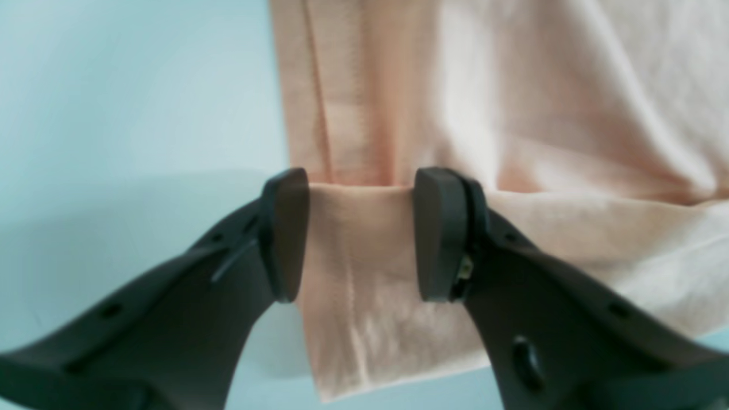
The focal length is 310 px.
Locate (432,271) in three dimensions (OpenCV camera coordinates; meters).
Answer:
(0.019, 0.019, 0.088)

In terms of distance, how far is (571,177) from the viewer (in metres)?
0.128

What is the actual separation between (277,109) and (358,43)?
0.128 ft

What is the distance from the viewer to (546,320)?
6.4 cm

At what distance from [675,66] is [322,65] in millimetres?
141

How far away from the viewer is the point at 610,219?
12.6cm

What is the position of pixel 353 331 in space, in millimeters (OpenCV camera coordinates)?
(-5, 50, 123)

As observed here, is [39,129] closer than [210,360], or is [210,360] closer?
[210,360]

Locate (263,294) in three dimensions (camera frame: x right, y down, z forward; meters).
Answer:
(-0.029, 0.026, 0.090)

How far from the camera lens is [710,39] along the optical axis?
120 mm

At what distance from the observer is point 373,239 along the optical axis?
4.69 inches

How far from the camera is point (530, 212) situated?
4.92 inches

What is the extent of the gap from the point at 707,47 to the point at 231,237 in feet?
0.625

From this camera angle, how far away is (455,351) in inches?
4.97

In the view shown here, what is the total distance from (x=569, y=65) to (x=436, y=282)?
9.9 centimetres

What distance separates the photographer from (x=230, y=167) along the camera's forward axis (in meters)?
0.127

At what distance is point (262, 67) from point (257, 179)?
0.043m

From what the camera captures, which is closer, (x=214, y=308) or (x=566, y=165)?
(x=214, y=308)

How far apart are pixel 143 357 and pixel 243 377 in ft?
0.356

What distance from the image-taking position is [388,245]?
0.392ft
